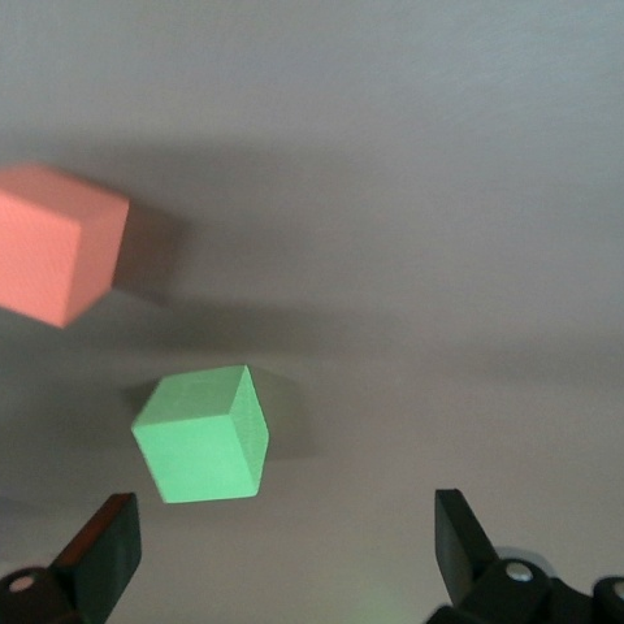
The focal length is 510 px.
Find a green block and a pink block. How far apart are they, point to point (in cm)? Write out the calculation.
Green block: at (202, 434), depth ~ 28.7 cm
Pink block: at (37, 233), depth ~ 24.2 cm
Offset in the image plane ~ 12.9 cm
Depth offset = 28.7 - 24.2 = 4.5 cm
Straight-line distance = sqrt(offset in the image plane**2 + depth offset**2) = sqrt(12.9**2 + 4.5**2) = 13.7 cm
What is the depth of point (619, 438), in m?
0.346
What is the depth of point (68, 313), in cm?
26.5
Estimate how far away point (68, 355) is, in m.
0.339
